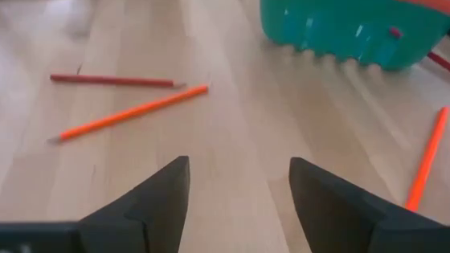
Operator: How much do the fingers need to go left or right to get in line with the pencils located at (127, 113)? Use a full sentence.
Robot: Measured sideways from the fingers, the position of the pencils located at (127, 113) is 10.9 cm left.
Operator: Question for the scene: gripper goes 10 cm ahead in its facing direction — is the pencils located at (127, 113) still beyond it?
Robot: yes
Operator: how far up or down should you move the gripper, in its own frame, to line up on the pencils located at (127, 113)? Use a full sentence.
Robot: In the gripper frame, the vertical correction needed to align with the pencils located at (127, 113) is 2.8 cm down.
